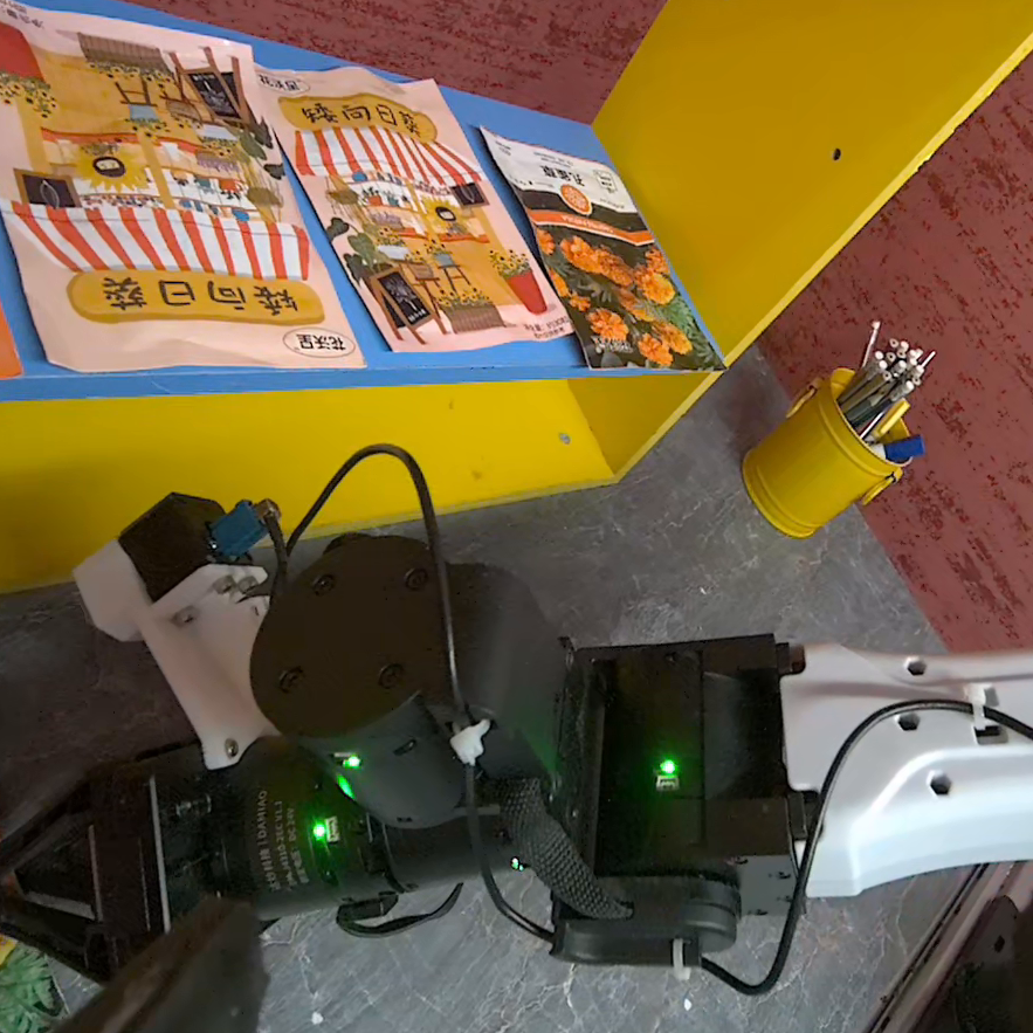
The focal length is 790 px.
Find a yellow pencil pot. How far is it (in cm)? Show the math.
Location: (810, 470)
Edges: (789, 412), (844, 508)
Size in the image = sqrt((844 - 789)^2 + (508 - 412)^2) = 111 px
True size ≈ 8.9 cm
Depth = focal length * true size / size in the image = 790 * 8.9 / 111 = 63.3 cm
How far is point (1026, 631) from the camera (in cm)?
77.7
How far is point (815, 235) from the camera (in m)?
0.460
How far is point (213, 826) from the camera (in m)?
0.249
